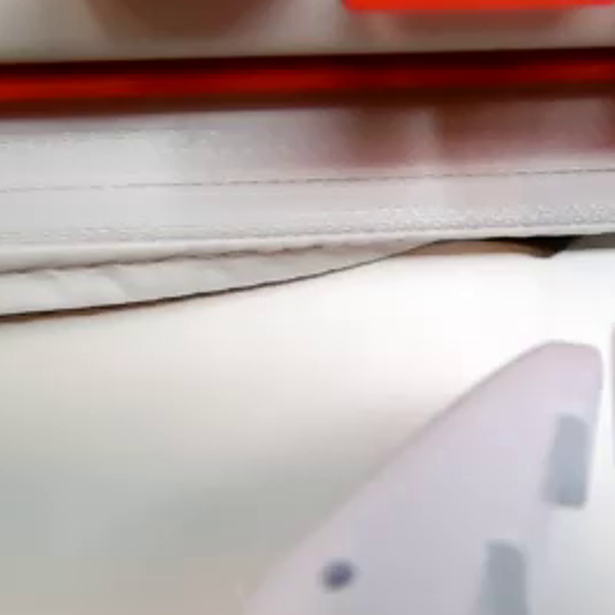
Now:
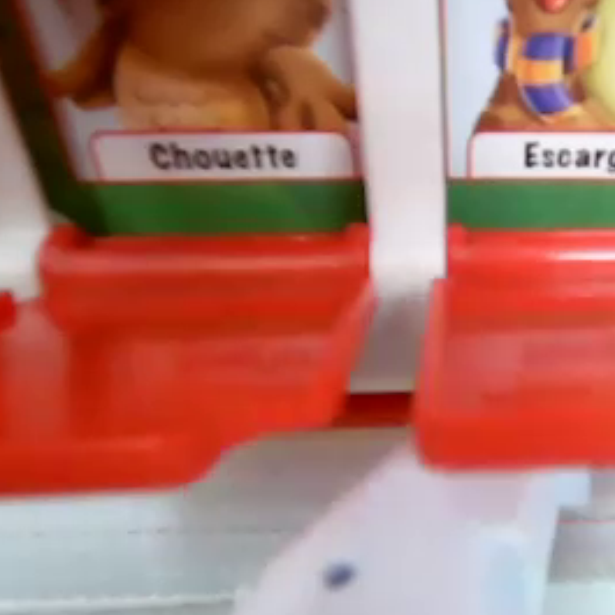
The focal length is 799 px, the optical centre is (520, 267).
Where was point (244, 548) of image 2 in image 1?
[230, 202]
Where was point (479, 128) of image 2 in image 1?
out of view
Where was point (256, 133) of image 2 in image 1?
out of view
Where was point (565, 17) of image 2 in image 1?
out of view
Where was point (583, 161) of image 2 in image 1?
out of view
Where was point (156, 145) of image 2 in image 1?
out of view
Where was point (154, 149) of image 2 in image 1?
out of view
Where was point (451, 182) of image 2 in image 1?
out of view
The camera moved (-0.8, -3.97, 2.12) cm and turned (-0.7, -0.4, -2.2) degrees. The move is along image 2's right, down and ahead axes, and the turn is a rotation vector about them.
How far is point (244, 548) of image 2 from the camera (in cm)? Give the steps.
Match in image 1: (230, 202)
Lens distortion: small
Corrected for the turn = (230, 202) rotated by (0.7, 0.4, 2.2) degrees = (239, 181)
Parallax in y = 181 - 548 = -367 px
Pixels from centre = 181 - 267 = -86 px
Depth = (focal length * move down - pixels from centre * move ahead) / parallax = (799 * (-3.97) - (-86) * 2.12) / (-367) = (-3172.03 - (-182.32)) / (-367) = -2989.71 / (-367) = 8.1 cm
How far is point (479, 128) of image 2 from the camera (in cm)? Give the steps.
Match in image 1: out of view, so can't triangulate
Depth by eye ~ 7.0 cm
